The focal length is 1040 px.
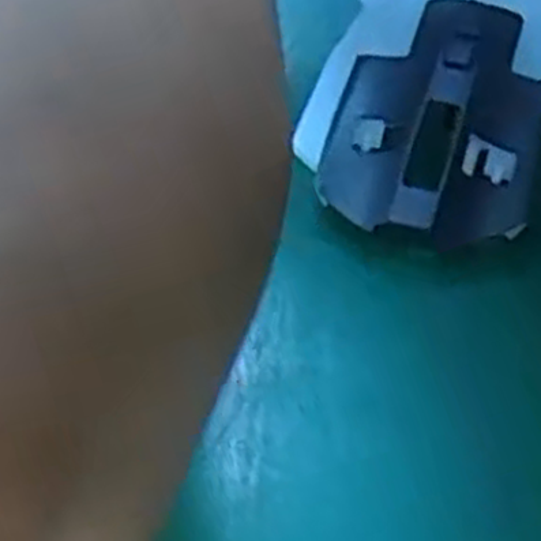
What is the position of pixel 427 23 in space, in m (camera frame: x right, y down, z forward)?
(0.041, -0.065, 0.279)

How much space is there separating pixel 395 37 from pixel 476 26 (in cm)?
2.1

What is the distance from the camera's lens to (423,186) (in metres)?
0.262

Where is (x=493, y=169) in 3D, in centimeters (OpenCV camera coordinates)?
(5.7, -2.6, 27.2)

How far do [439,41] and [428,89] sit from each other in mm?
14

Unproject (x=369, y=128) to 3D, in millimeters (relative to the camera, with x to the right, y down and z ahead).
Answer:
(26, -37, 274)

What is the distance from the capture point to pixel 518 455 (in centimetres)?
25.0

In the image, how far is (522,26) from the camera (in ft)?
0.909

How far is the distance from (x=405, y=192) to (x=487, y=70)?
0.038 m

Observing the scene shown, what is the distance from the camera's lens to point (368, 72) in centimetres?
27.6

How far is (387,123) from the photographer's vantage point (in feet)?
0.895

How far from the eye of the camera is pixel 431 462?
9.82 inches

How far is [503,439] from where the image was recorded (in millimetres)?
251

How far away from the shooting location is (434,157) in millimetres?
262

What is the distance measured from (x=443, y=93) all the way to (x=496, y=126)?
16mm

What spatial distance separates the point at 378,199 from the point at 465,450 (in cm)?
6.5

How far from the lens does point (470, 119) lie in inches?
10.47
